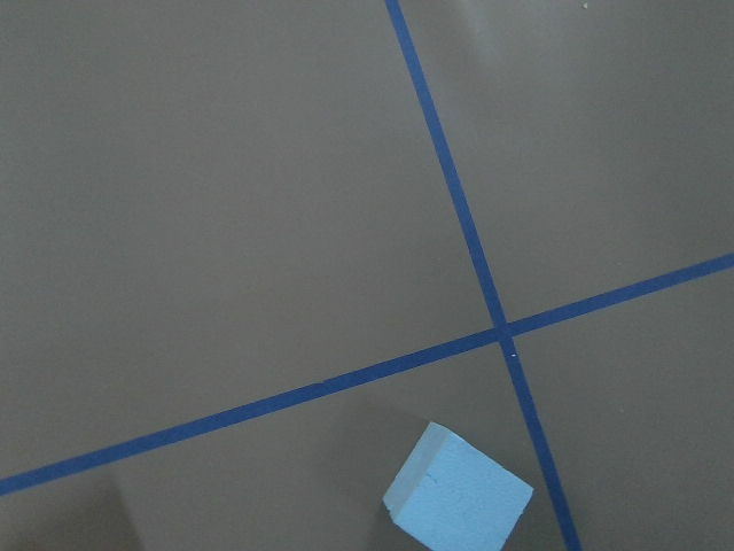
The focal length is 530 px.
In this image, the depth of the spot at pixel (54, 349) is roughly 0.351 metres.
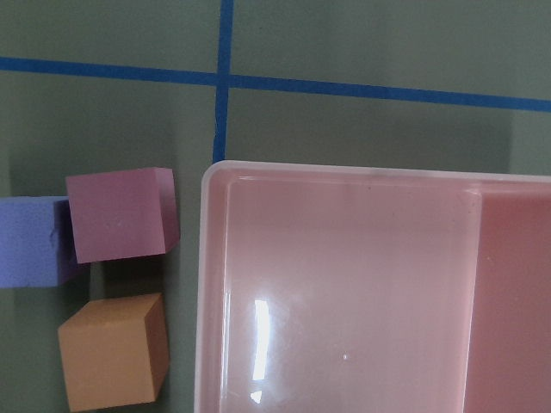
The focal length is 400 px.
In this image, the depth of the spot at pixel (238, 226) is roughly 0.333 metres.
